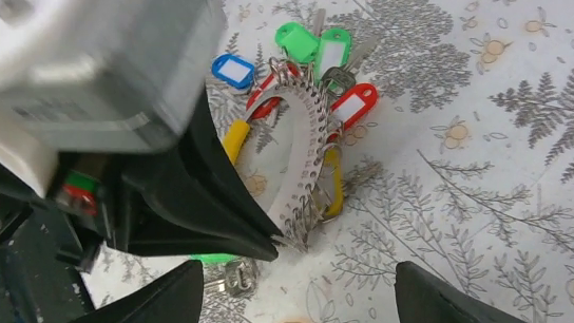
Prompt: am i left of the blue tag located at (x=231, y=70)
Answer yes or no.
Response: No

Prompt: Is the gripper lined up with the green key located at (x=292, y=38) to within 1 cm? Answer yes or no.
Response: No

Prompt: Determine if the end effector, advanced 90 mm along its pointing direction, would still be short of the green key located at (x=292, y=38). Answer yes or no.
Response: Yes

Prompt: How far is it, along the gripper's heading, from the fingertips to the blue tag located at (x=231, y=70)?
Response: 21.6 cm

